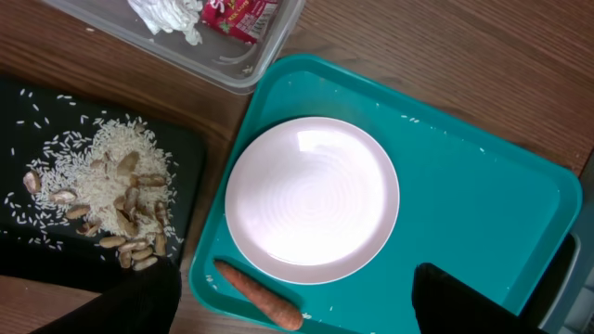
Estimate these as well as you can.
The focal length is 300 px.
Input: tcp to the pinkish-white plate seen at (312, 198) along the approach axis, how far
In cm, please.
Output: About 21.7 cm
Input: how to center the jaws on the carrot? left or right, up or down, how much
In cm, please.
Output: Left 2.0 cm, down 22.4 cm
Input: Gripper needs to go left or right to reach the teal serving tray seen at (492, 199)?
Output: Right
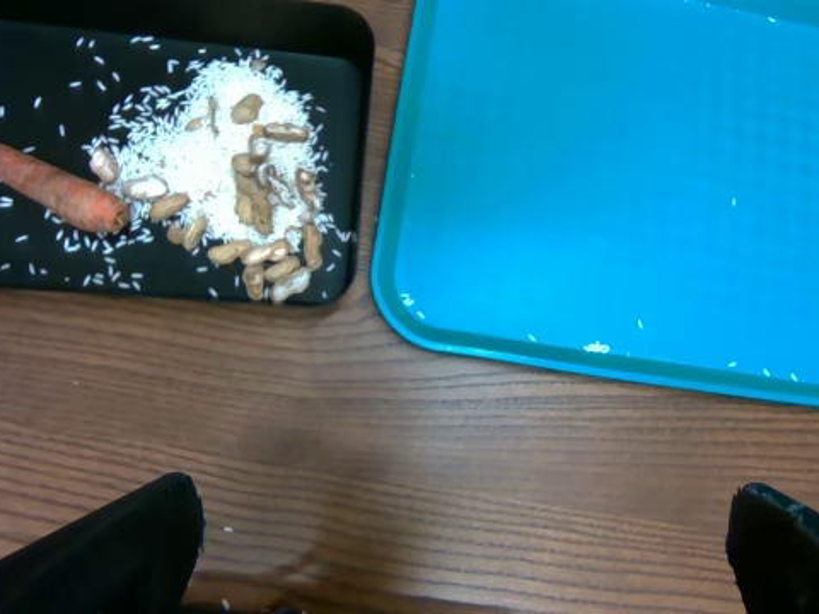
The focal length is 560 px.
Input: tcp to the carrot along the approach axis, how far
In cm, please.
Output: About 22.7 cm
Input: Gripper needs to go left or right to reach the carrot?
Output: Left
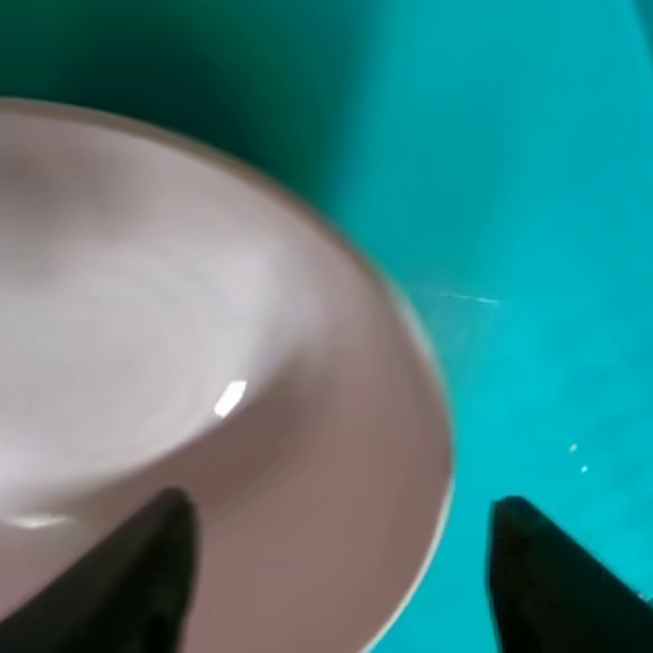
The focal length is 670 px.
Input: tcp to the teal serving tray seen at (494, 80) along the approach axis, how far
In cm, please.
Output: About 6.0 cm
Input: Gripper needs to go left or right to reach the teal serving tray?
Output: Right
